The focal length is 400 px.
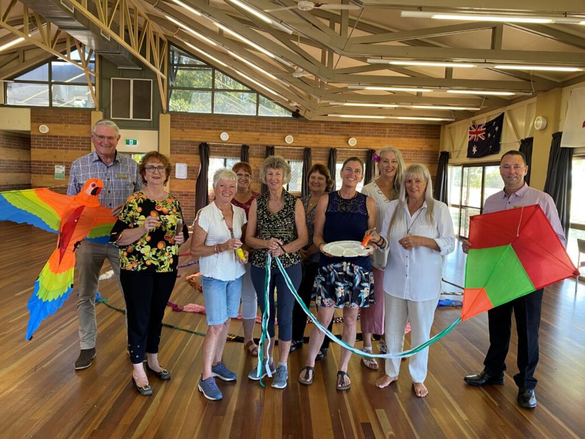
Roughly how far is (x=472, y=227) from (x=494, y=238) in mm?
164

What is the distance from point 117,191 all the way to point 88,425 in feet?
5.13

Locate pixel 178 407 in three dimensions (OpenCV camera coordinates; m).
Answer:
(-0.72, 1.19, 2.54)

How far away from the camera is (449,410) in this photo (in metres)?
2.63

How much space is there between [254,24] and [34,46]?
7.89 metres

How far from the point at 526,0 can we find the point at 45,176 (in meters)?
13.2

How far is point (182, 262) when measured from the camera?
757cm

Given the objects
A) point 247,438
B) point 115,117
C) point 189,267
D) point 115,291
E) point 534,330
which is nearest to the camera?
point 247,438

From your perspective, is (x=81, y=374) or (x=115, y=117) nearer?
(x=81, y=374)

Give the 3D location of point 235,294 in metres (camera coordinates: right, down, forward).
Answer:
(-0.38, 0.51, 2.72)

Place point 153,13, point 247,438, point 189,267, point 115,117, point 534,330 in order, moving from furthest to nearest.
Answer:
1. point 115,117
2. point 153,13
3. point 189,267
4. point 534,330
5. point 247,438

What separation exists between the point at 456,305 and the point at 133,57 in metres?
10.6

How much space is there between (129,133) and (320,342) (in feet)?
36.8

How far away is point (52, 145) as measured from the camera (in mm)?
12481

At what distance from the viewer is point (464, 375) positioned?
3161 millimetres

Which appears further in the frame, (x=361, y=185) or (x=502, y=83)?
(x=361, y=185)

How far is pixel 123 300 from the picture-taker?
15.7 feet

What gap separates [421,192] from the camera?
2.67 meters

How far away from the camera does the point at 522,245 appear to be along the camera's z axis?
8.26ft

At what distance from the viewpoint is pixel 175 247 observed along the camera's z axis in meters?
2.69

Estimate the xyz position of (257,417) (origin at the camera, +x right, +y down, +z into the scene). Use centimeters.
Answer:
(-21, 121, 246)

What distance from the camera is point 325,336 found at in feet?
11.4
